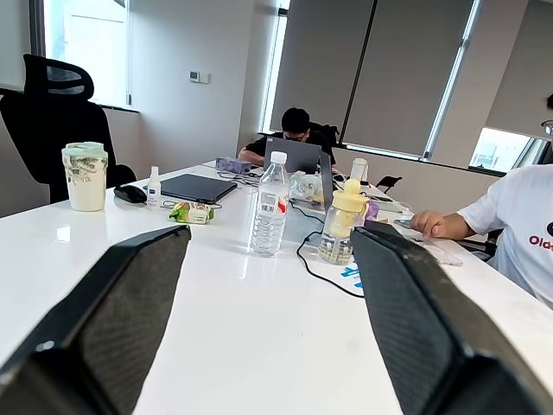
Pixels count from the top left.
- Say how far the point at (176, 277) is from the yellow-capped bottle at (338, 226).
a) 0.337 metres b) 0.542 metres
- b) 0.542 metres
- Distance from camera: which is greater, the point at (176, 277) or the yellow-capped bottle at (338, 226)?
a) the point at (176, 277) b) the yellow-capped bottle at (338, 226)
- b) the yellow-capped bottle at (338, 226)
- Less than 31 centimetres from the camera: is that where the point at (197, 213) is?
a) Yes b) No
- b) No
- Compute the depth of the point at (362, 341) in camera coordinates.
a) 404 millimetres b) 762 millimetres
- a) 404 millimetres
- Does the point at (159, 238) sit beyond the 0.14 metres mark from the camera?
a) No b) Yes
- a) No
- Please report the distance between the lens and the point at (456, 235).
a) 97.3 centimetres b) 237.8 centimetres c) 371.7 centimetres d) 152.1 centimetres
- a) 97.3 centimetres
